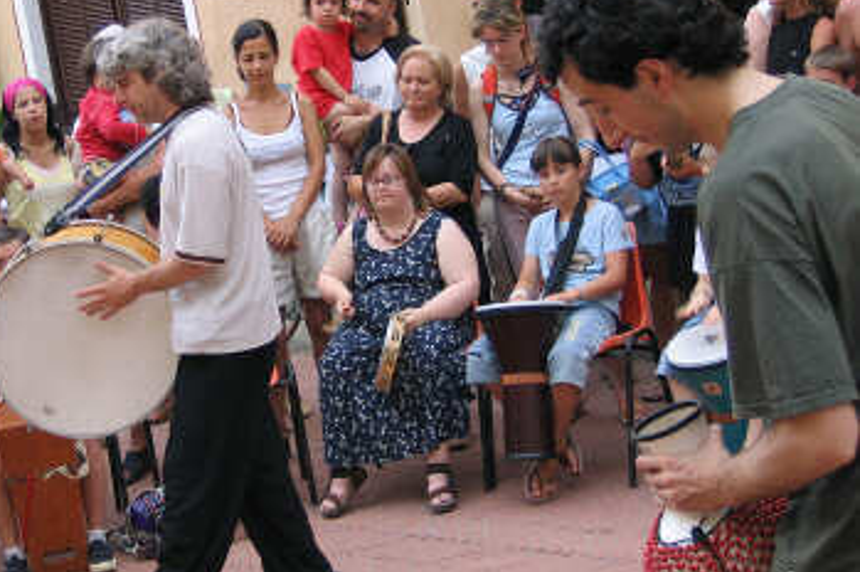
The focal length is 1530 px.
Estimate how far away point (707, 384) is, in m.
2.990
